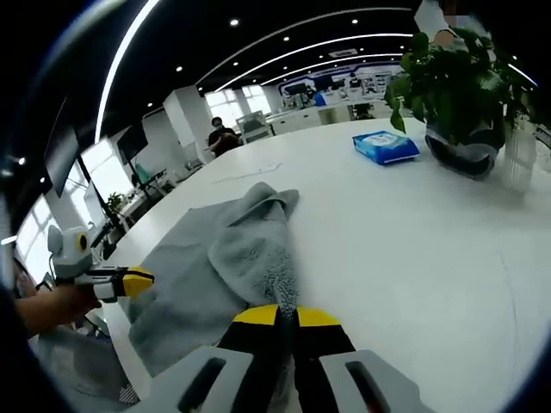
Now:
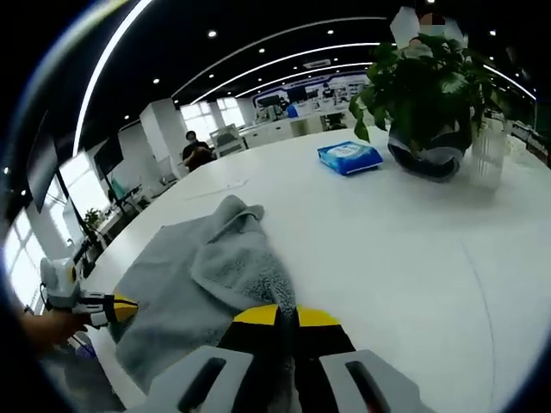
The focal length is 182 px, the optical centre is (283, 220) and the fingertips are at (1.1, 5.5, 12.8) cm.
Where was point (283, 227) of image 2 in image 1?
[312, 214]
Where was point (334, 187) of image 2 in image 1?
[368, 176]
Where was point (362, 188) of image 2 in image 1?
[398, 179]
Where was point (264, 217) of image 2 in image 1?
[298, 202]
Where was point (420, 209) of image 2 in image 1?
[454, 206]
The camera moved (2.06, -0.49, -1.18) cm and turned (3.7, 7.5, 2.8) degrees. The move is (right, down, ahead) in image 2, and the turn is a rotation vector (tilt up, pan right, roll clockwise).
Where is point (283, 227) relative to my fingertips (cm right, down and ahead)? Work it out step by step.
Same point in image 1: (312, 214)
Lens distortion: small
With the camera's turn undone = (312, 214) rotated by (-3.7, -7.5, -2.8) degrees = (288, 225)
Shift in x = 288 - 283 = 5 px, too small to triangulate
Estimated depth ≈ 28.8 cm
Right of the camera = (x - centre x) · depth / focal length = (283 - 283) · 28.8 / 182 = 0.0 cm
Down from the camera = (y - centre y) · depth / focal length = (227 - 220) · 28.8 / 182 = 1.1 cm
Offset = (right, down, depth) - fingertips = (0.0, 1.1, 28.8) - (1.1, 5.5, 12.8) = (-1.1, -4.4, 16.0) cm
Is that point where the fingertips would close? no
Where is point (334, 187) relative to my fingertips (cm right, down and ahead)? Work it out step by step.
Same point in image 1: (368, 176)
Lens distortion: small
With the camera's turn undone = (368, 176) rotated by (-3.7, -7.5, -2.8) degrees = (338, 187)
Shift in x = 338 - 334 = 4 px, too small to triangulate
Estimated depth ≈ 34.5 cm
Right of the camera ≈ 10.1 cm
Down from the camera ≈ -6.5 cm
Offset = (right, down, depth) - fingertips = (10.1, -6.5, 34.5) - (1.1, 5.5, 12.8) = (9.0, -12.0, 21.7) cm
Is that point where the fingertips would close? no
